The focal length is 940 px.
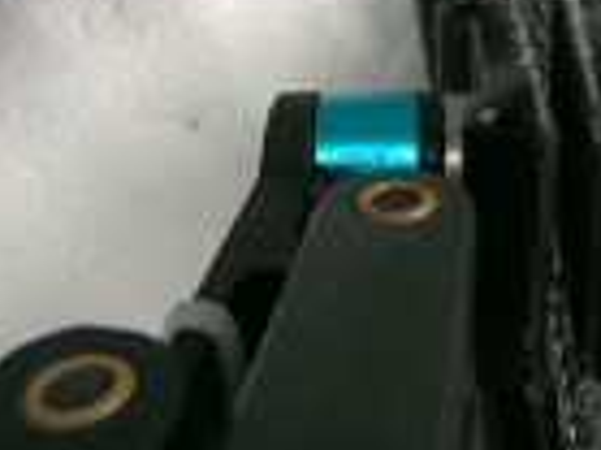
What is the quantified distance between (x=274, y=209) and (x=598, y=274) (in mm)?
32

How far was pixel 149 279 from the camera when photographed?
0.366 ft

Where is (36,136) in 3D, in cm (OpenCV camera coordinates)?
(-2.9, -1.0, 11.1)

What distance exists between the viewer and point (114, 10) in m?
0.12

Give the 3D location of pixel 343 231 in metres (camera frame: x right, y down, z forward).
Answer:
(0.004, 0.000, 0.075)

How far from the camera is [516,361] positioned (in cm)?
9.3

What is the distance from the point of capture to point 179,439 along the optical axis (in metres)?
0.06

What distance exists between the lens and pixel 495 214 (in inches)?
3.52

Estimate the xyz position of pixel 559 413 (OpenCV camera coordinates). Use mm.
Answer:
(27, 19, 96)

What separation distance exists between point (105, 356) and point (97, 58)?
0.06 meters

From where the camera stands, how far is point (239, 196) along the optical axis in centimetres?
11.6

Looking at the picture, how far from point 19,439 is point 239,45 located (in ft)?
0.23

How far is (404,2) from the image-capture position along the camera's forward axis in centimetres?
12.8

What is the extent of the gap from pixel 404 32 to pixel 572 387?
5.5 cm

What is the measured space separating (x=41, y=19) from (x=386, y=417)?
75mm

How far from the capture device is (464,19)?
0.10 m

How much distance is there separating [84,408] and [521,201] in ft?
0.15

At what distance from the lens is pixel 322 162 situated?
9.0 centimetres
